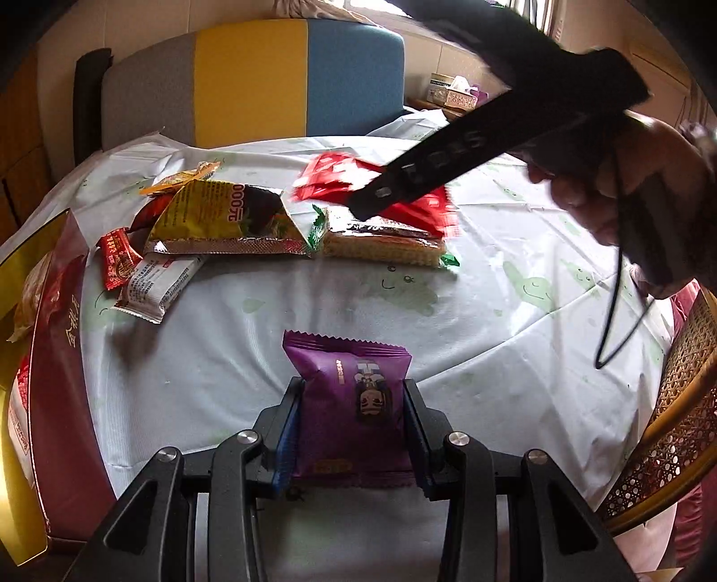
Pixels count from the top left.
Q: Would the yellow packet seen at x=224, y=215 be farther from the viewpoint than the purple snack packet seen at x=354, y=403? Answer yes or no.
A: Yes
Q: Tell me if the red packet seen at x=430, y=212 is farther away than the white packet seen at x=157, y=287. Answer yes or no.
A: Yes
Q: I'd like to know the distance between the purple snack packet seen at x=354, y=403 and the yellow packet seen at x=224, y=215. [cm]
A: They're about 14.6 cm apart.
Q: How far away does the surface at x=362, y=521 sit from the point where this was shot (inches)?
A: About 3.5 in from the camera.
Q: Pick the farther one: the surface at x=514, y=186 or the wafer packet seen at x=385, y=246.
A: Looks like the surface at x=514, y=186.
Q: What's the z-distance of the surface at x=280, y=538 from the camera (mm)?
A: Depth: 80 mm.
